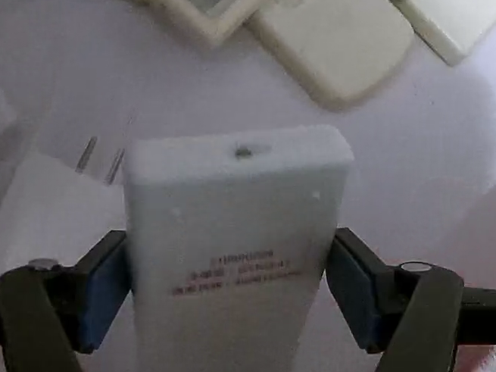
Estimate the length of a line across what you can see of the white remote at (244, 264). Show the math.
True size ≈ 4.3 cm
Opposite edges: (130, 270), (325, 260)
Size in the image = sqrt((325 - 130)^2 + (270 - 260)^2) = 195 px
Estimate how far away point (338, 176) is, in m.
0.111
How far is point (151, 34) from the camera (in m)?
0.243
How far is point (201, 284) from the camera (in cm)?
11.8
